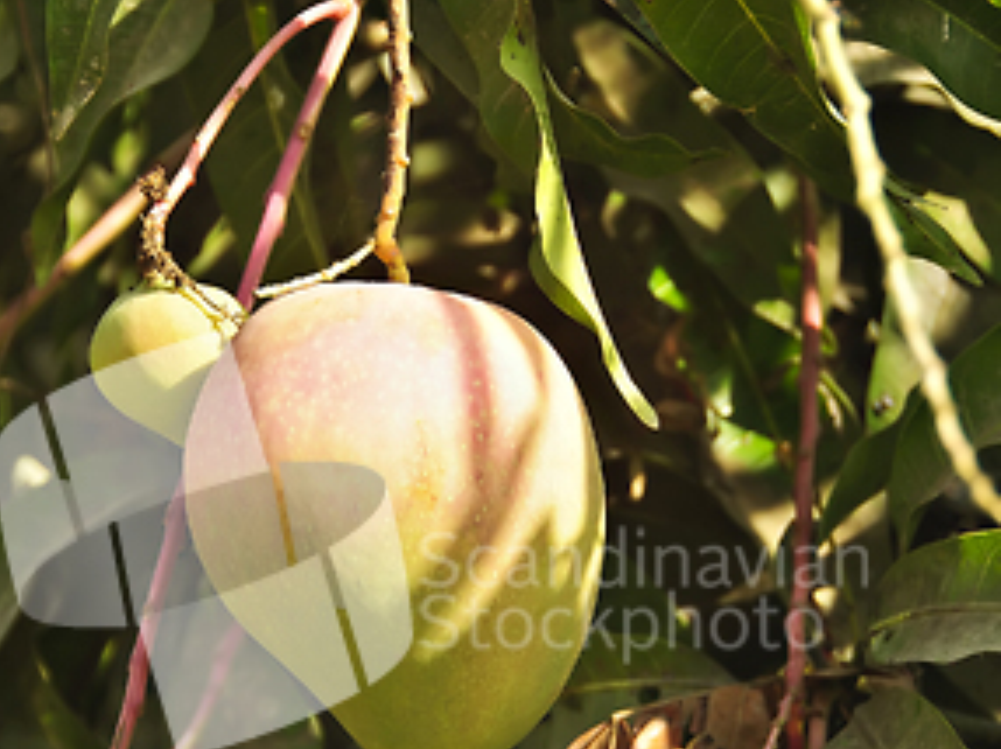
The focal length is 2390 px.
(1) Which one is more distant from the lens: the mango leaf at (502, 5) or pixel (180, 642)?
Solution: I think pixel (180, 642).
(2) Going by depth from the camera, is pixel (932, 169) the nearer one relative to the unripe green mango at (446, 495)? (yes/no)
Solution: No
(3) Camera-wise, pixel (855, 271) or pixel (71, 5), which is closer?
Solution: Pixel (71, 5), by the look of it.
(4) what's the real distance the unripe green mango at (446, 495) to the mango leaf at (502, 5)
(Unit: metres)
Solution: Around 0.121 m.
